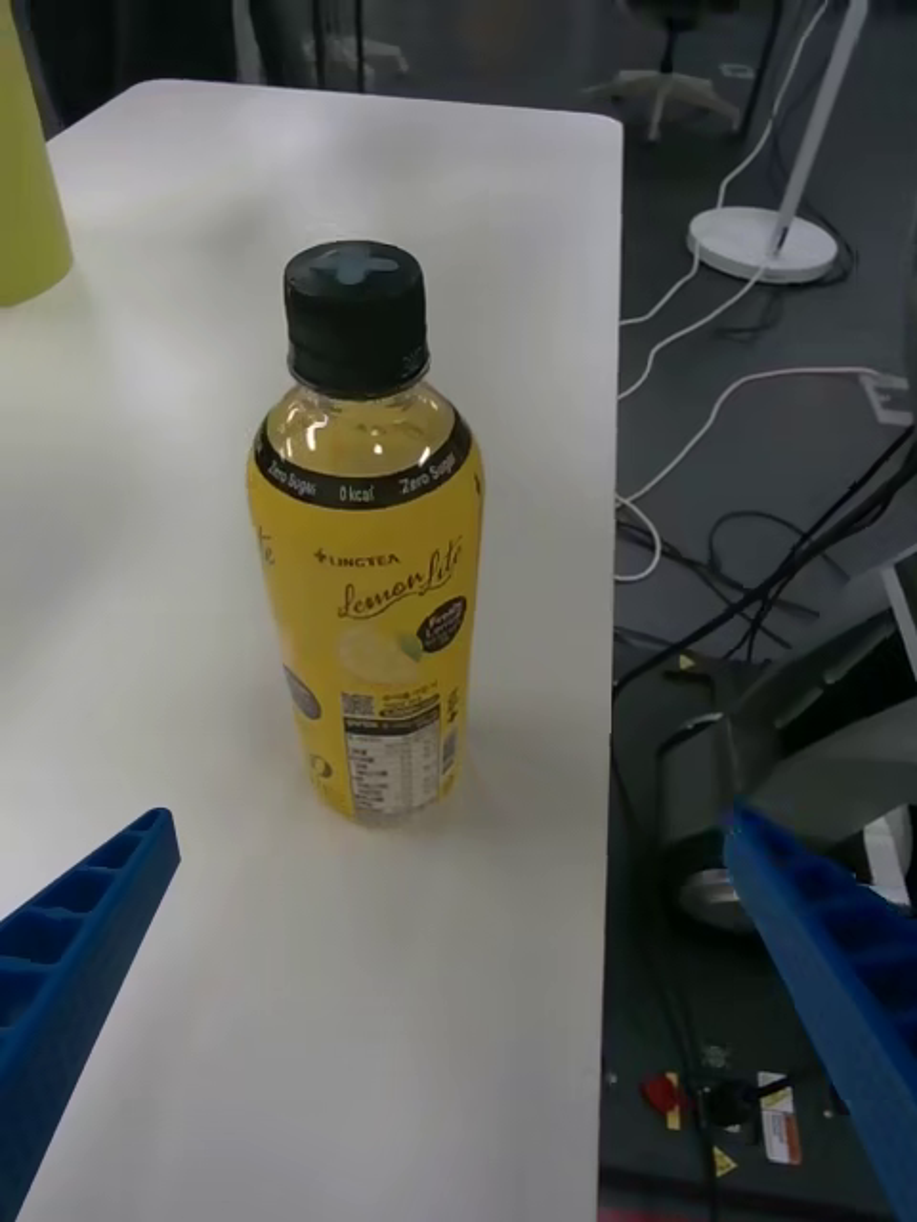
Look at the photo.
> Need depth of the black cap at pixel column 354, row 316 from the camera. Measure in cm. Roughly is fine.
I'd say 15 cm.
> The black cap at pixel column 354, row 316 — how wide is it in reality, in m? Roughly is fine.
0.03 m
